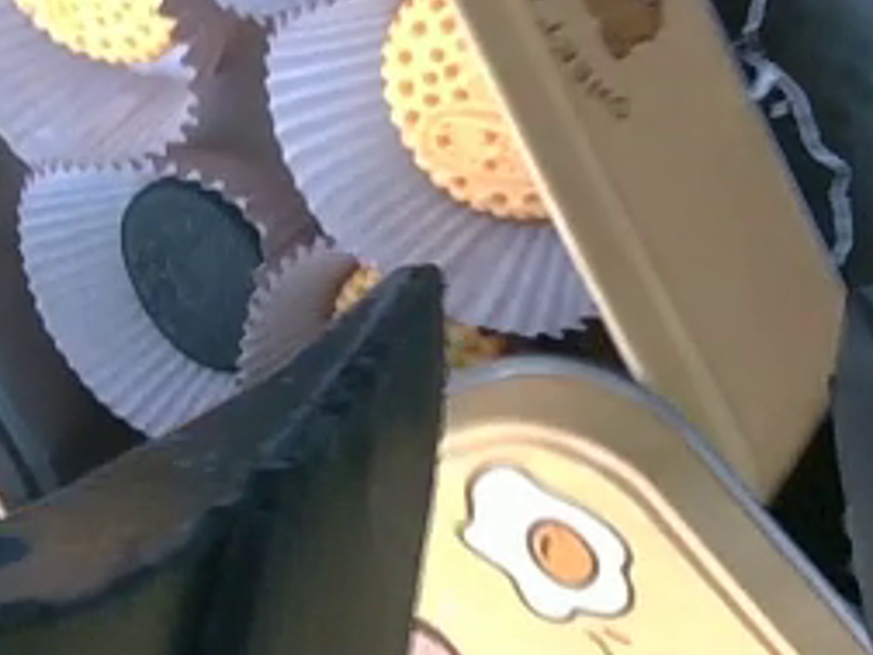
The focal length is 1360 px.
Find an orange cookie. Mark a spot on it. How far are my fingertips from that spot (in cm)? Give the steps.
Where the fingertips would meet: pixel (628, 309), depth ≈ 14.9 cm
Orange cookie: pixel (441, 98), depth ≈ 23.4 cm
Forward = object depth - fingertip depth = 23.4 - 14.9 = 8.5 cm
Right of the fingertips ≈ -3.3 cm
Down from the fingertips ≈ -2.5 cm
Total distance = sqrt(forward^2 + right^2 + down^2) = sqrt(8.5^2 + (-3.3)^2 + (-2.5)^2) = 9.5 cm
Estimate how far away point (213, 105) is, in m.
0.253
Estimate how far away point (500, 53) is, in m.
0.184
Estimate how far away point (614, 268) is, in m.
0.188
